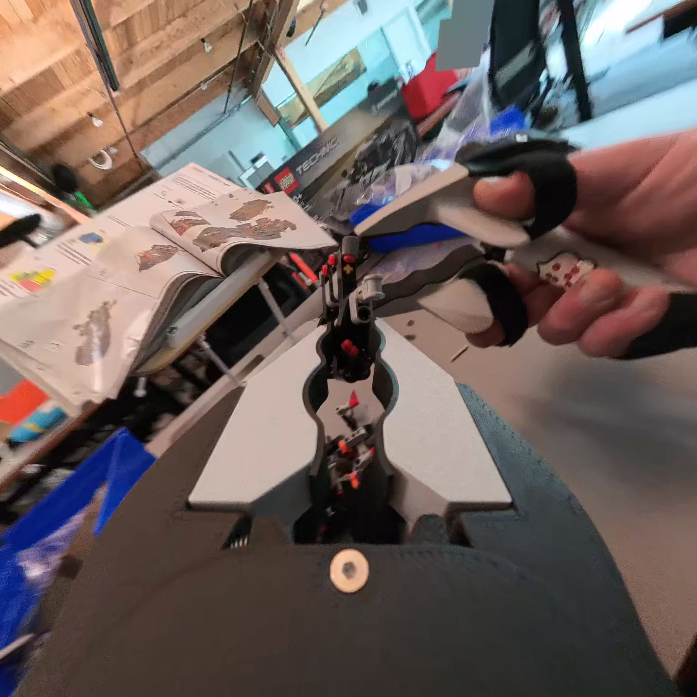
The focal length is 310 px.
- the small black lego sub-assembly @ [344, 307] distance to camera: 0.14m
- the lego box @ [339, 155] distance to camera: 0.68m
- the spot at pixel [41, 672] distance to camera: 0.04m
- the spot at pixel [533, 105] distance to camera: 2.08m
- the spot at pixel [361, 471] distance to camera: 0.26m
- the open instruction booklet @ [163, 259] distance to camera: 0.43m
